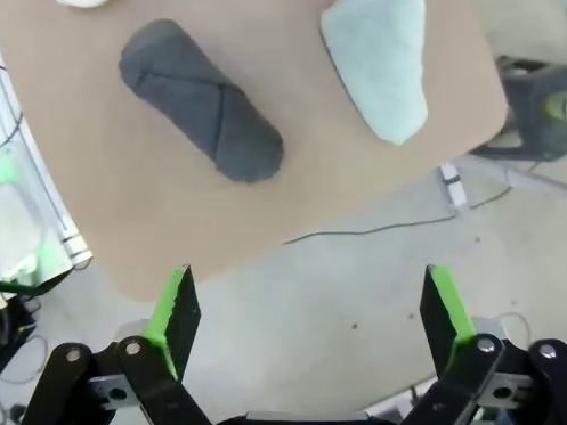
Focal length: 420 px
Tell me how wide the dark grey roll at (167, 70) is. 7.1 centimeters.
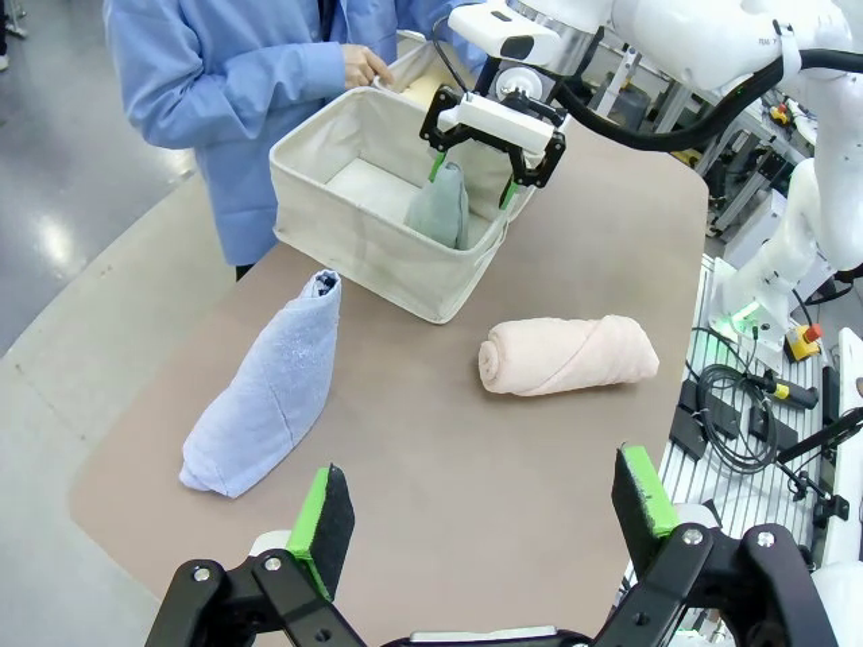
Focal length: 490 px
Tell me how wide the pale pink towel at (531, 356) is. 8.3 centimeters.
